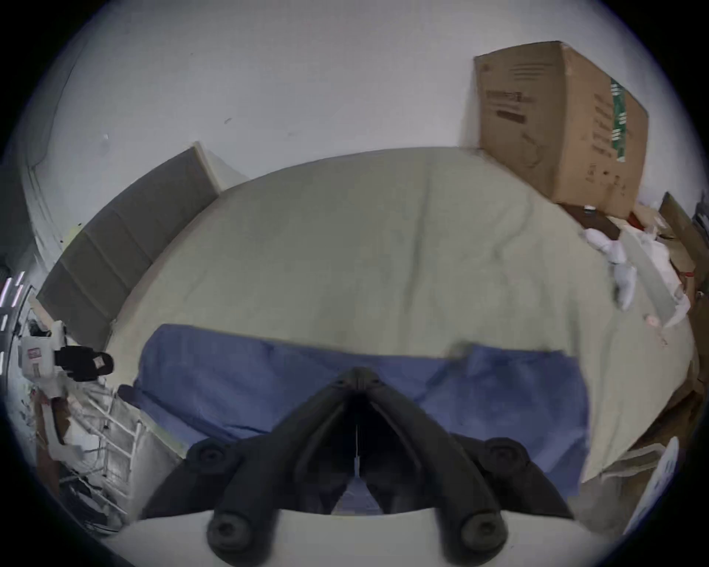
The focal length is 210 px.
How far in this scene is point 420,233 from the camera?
0.33 m

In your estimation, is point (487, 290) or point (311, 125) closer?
point (487, 290)

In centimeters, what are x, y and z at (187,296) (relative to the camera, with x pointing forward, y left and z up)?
(34.6, 34.7, -2.7)

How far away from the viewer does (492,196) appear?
37.6cm

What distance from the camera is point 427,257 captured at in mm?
285

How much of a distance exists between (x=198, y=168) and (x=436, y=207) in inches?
50.34

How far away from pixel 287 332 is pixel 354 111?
39.06 inches

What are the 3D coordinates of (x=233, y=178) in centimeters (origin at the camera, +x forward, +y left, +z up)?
(102.9, 73.3, 63.9)

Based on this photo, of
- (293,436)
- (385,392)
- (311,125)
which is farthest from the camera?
(311,125)

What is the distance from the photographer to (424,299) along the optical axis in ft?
0.79

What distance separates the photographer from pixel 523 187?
0.39 metres

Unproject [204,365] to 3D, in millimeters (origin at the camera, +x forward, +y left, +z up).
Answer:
(230, 209, -114)

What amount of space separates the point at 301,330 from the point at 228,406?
131 millimetres

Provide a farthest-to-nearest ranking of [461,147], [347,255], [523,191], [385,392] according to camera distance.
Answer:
[461,147]
[523,191]
[347,255]
[385,392]

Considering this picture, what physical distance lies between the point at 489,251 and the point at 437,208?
0.14 m

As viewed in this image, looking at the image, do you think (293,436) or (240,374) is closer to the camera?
(293,436)

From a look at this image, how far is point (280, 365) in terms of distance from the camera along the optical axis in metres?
0.21

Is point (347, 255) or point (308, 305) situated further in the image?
point (347, 255)

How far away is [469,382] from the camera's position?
0.16 m

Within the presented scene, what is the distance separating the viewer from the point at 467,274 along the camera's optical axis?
25.1cm

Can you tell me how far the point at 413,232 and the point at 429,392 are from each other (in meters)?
0.25

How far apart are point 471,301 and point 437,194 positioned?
291 mm

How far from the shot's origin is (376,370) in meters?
0.19
